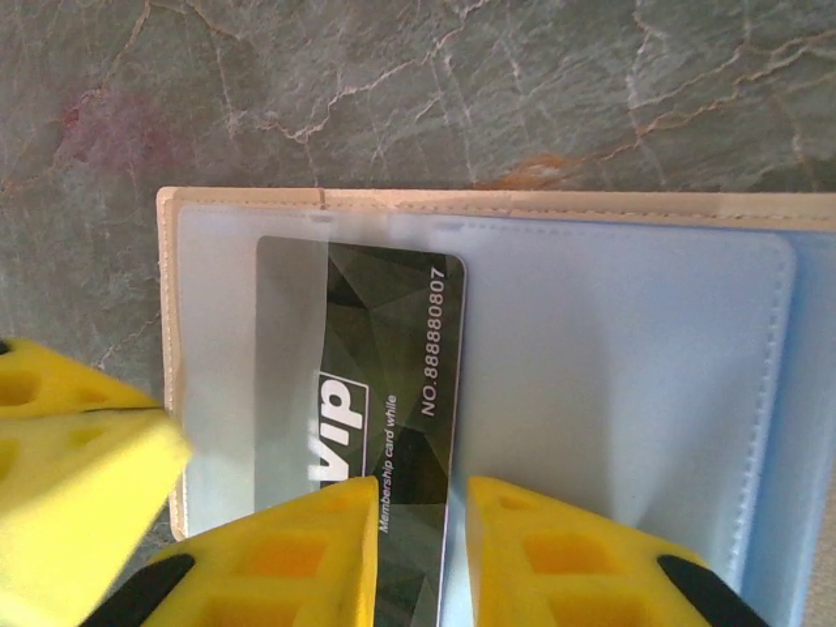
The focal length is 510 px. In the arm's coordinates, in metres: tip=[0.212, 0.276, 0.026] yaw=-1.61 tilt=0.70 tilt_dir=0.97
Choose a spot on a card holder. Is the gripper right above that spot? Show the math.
Card holder: at (627, 366)
Going straight down, the gripper lands at: (441, 490)
Offset right in the image ≈ 0.032 m
Offset up in the image ≈ 0.028 m
Image right, in the arm's axes = (cos(yaw), sin(yaw)) = (cos(-1.61), sin(-1.61)) = (-0.039, -0.999)
Image up, in the arm's axes = (-sin(yaw), cos(yaw)) = (0.999, -0.039)
Move = offset right · image right + offset up · image up = 0.032 · (-0.039, -0.999) + 0.028 · (0.999, -0.039) = (0.027, -0.033) m
Target = tip + move = (0.212, 0.276) + (0.027, -0.033) = (0.239, 0.243) m
Length of the move = √(0.027² + (-0.033)²) = 0.043 m
Lined up (within 0.02 m)? 0.043 ≥ 0.02, so no
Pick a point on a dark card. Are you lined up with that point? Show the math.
Dark card: at (391, 353)
Going straight down, the gripper lands at: (441, 490)
Offset right in the image ≈ -0.012 m
Offset up in the image ≈ 0.026 m
Image right, in the arm's axes = (cos(yaw), sin(yaw)) = (cos(-1.61), sin(-1.61)) = (-0.039, -0.999)
Image up, in the arm's axes = (-sin(yaw), cos(yaw)) = (0.999, -0.039)
Move = offset right · image right + offset up · image up = -0.012 · (-0.039, -0.999) + 0.026 · (0.999, -0.039) = (0.026, 0.011) m
Target = tip + move = (0.212, 0.276) + (0.026, 0.011) = (0.238, 0.287) m
Length of the move = √(0.026² + 0.011²) = 0.028 m
Lined up (within 0.02 m)? 0.028 ≥ 0.02, so no
